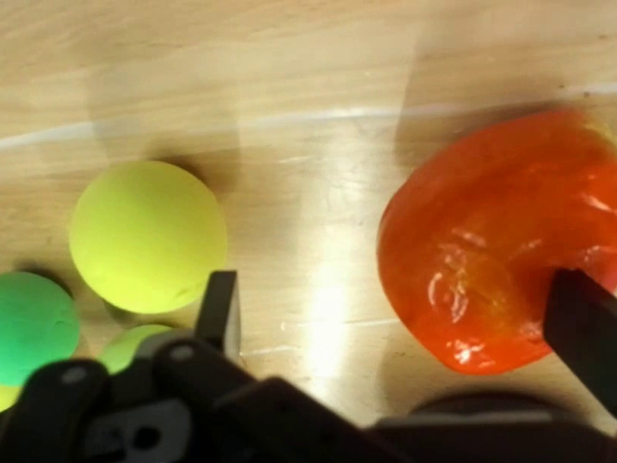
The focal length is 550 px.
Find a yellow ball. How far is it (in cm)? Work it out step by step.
Location: (148, 237)
Edges: (102, 298), (192, 174)
Size in the image = √((192 − 102)² + (298 − 174)²) = 153 px
True size ≈ 5.9 cm
Depth = focal length × true size ÷ size in the image = 550 × 5.9 ÷ 153 = 21.2 cm
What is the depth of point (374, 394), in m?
0.341
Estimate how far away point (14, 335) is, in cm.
27.4
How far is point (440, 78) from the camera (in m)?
0.182
